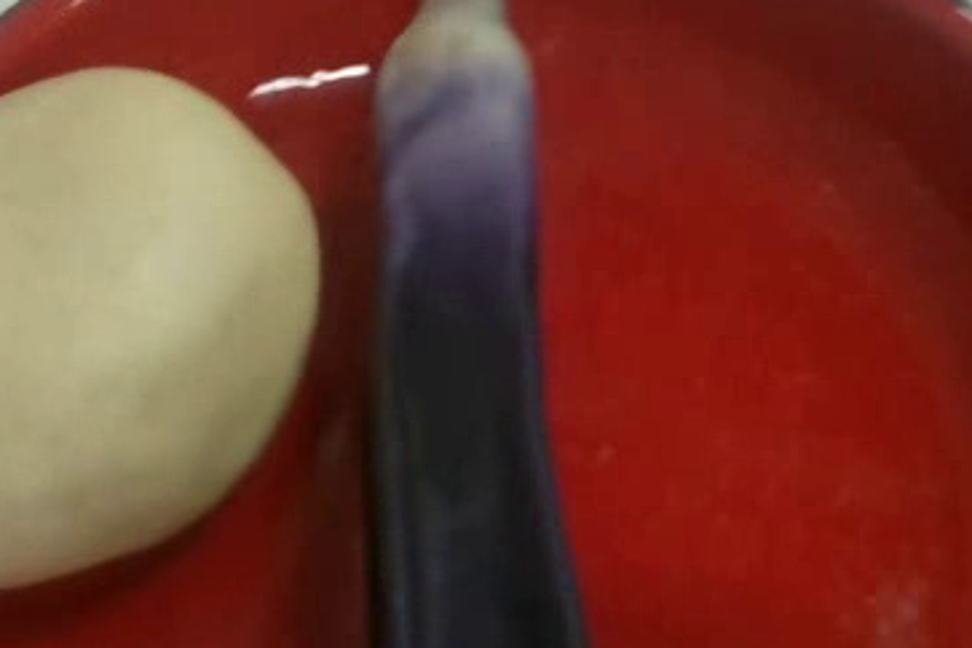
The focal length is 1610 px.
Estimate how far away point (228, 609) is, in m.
0.291
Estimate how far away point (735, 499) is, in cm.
29.1
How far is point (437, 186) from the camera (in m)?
0.274
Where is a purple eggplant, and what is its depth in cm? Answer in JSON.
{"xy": [486, 601], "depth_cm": 24.4}
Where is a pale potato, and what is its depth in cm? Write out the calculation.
Pixel: (84, 319)
Edges: (9, 95), (134, 552)
Span in the image = sqrt((134 - 9)^2 + (552 - 95)^2) = 474 px
True span ≈ 7.7 cm
Depth = focal length * true span / span in the image = 1610 * 7.7 / 474 = 26.2 cm
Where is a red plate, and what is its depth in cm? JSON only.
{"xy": [842, 440], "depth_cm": 29.3}
